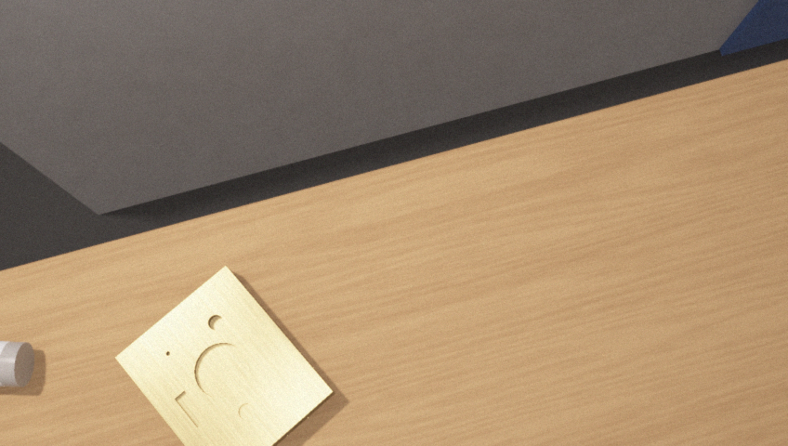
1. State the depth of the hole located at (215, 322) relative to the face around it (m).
0.010 m
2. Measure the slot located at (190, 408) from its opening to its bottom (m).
0.005 m
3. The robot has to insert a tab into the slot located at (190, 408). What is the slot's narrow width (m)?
0.012 m
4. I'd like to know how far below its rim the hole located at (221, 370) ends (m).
0.006 m
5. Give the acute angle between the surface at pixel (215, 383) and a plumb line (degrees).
90 deg
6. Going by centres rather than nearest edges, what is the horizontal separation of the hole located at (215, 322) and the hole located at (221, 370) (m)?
0.046 m
